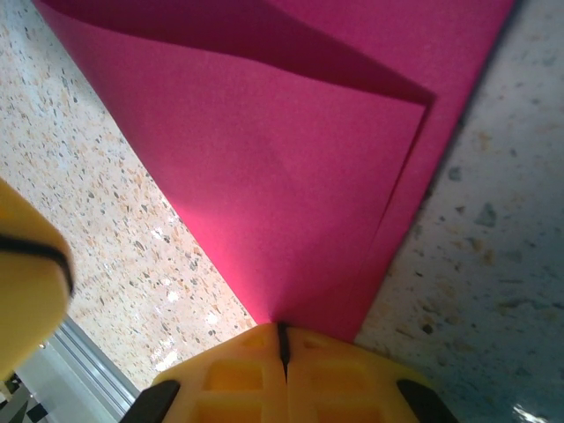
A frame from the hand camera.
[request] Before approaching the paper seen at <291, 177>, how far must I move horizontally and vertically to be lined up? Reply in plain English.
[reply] Move 0.0cm right and 4.9cm up to align with the paper seen at <291, 177>.
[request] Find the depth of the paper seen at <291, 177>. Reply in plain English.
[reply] About 6.6cm.
